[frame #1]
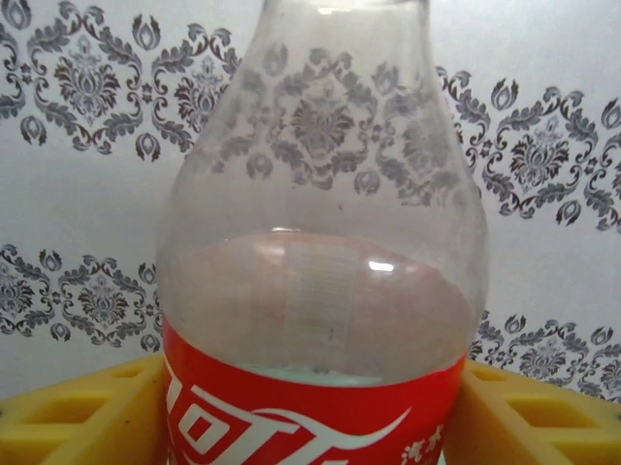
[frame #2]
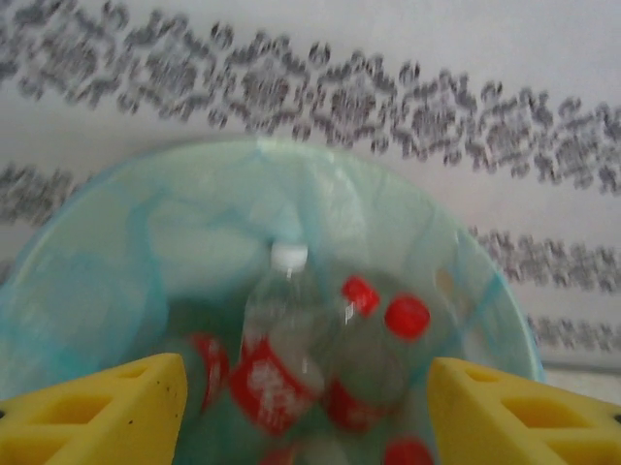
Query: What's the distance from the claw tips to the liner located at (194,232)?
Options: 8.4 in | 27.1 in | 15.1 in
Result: 8.4 in
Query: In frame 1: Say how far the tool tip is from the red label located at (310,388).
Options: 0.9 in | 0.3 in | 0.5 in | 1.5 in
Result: 1.5 in
